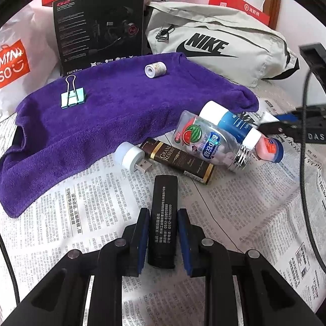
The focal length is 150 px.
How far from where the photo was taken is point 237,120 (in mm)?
155

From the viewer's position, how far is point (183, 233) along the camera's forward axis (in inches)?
3.42

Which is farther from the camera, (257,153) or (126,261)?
(257,153)

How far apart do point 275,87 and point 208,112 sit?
44.8 cm

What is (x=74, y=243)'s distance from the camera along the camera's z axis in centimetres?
10.1

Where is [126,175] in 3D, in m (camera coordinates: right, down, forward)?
(-0.035, 0.011, 0.146)

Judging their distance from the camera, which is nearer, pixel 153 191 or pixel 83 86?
pixel 153 191

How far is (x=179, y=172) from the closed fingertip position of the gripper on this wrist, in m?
0.04

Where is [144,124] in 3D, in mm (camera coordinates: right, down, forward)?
(-18, -40, 153)

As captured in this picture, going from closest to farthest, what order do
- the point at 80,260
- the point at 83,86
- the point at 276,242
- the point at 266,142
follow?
the point at 80,260 → the point at 276,242 → the point at 266,142 → the point at 83,86

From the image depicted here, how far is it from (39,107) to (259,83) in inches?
21.79

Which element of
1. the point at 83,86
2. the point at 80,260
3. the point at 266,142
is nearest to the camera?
the point at 80,260

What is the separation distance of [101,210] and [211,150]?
11.6cm

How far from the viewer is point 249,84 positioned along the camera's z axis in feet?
1.00

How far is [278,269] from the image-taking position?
3.30 inches

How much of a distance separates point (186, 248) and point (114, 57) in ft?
1.38

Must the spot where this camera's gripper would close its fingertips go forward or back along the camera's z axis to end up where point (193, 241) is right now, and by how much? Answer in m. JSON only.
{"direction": "back", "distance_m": 0.052}

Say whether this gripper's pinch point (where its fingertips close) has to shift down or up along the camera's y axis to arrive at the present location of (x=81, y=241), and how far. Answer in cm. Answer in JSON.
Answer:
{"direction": "down", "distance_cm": 2.1}

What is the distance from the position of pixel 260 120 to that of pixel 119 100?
212 millimetres

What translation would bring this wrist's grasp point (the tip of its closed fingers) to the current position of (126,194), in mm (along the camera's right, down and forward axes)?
(-33, -16, 7)

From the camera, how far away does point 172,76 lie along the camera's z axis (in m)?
0.28

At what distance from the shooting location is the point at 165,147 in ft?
0.51

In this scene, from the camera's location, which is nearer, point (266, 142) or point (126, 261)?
point (126, 261)

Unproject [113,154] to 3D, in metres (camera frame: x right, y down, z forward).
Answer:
(-0.053, -0.009, 0.159)

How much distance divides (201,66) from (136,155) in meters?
0.24

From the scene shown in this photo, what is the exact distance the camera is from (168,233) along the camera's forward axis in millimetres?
103

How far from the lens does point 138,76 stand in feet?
0.89
